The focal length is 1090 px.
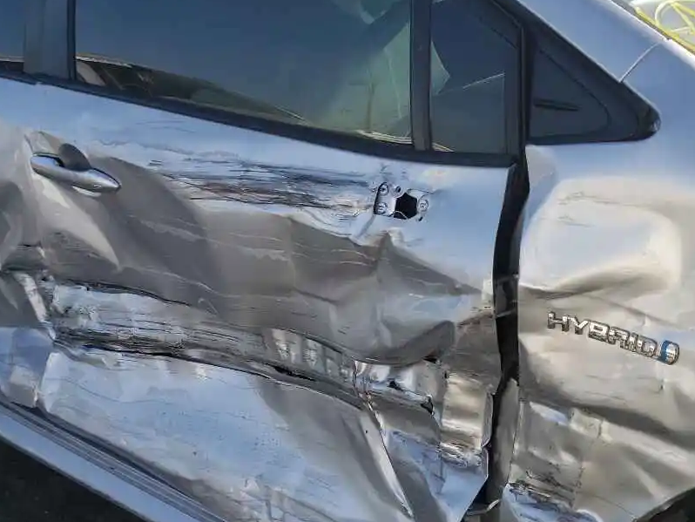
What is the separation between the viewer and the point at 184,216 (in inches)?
88.7

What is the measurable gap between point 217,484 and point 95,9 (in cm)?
117

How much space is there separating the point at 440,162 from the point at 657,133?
374 millimetres

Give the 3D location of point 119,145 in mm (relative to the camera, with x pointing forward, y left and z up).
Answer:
(2368, 498, 253)

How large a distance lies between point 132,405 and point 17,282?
1.77 ft

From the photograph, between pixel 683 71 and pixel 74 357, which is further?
pixel 74 357

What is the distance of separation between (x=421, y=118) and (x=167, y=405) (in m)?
0.90

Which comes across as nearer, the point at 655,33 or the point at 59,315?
the point at 655,33

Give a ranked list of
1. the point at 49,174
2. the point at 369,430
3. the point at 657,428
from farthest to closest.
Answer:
the point at 49,174 → the point at 369,430 → the point at 657,428

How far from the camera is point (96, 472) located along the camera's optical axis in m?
2.53

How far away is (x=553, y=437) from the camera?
1.70 m

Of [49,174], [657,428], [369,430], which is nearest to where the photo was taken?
[657,428]

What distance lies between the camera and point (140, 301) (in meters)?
2.43

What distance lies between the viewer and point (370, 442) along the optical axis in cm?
200

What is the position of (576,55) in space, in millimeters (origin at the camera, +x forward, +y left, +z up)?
(1723, -355, 320)

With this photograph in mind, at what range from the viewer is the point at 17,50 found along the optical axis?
2758 millimetres

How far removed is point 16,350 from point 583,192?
5.56ft

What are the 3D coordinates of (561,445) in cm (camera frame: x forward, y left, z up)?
(169, -33, -28)

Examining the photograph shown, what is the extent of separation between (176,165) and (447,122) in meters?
0.65

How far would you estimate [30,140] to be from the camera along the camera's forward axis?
8.49 feet

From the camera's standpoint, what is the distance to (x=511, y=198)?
1736 mm

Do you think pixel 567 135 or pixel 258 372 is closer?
pixel 567 135

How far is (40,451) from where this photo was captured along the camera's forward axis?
2669 millimetres
